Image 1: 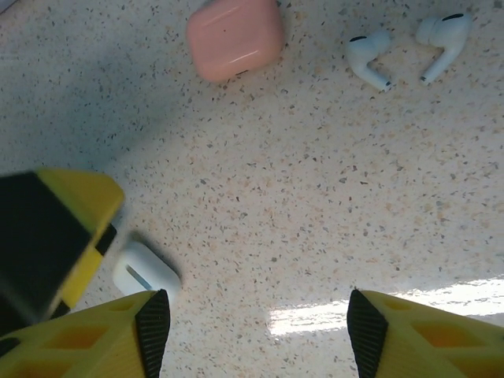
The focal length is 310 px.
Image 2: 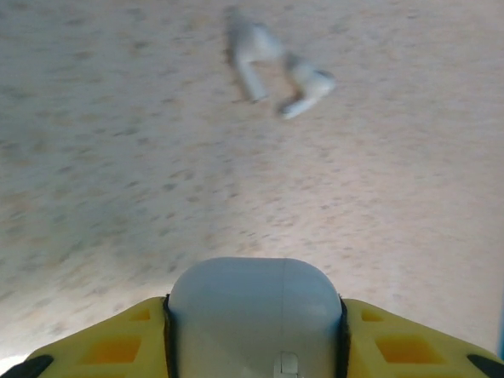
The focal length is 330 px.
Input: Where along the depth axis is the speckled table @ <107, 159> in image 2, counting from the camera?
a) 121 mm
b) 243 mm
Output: a) 121 mm
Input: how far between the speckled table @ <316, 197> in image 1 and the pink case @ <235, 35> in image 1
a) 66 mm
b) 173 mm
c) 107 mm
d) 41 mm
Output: c) 107 mm
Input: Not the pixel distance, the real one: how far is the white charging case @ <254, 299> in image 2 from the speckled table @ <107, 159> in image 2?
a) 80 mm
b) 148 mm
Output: a) 80 mm
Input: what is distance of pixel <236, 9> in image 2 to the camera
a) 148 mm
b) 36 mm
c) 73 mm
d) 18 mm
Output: a) 148 mm
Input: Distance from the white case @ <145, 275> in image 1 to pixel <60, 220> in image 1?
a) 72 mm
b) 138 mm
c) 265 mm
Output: b) 138 mm
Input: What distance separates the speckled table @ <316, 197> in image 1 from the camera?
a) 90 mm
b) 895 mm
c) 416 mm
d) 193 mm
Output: d) 193 mm
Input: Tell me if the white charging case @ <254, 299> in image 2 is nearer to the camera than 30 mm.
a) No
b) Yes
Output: a) No
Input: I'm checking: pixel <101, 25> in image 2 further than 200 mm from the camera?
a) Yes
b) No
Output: b) No
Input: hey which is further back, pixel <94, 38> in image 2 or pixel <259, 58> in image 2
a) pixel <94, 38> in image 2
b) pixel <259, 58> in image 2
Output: b) pixel <259, 58> in image 2
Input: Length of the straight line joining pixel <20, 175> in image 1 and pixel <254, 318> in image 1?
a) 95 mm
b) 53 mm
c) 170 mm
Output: c) 170 mm
